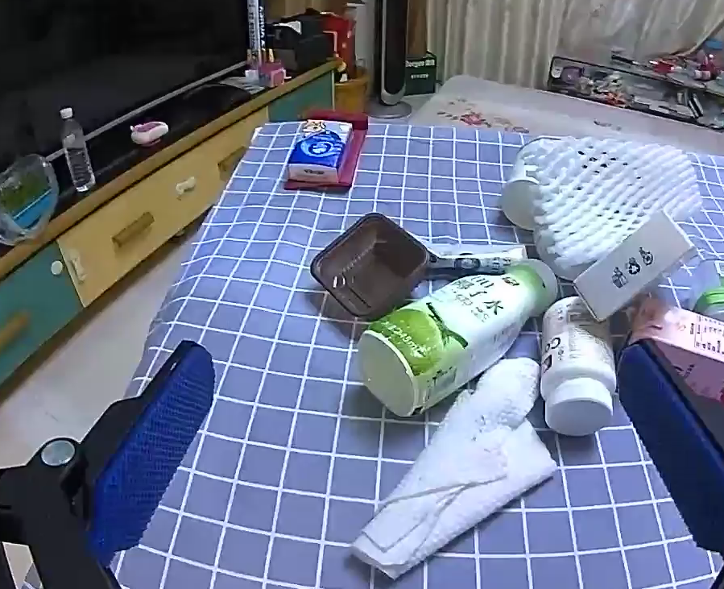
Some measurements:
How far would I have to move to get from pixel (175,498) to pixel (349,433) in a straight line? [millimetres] The estimated distance from pixel (349,433) to pixel (175,498) is 109 millimetres.
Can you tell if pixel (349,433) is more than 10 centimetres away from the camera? yes
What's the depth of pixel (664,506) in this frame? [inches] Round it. Pixel (664,506) lies at roughly 9 inches from the camera.
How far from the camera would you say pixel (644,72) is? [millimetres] From the lens, pixel (644,72) is about 2100 millimetres away.
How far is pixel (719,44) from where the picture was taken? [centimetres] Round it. Looking through the camera, pixel (719,44) is about 197 centimetres away.
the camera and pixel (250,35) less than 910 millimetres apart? no
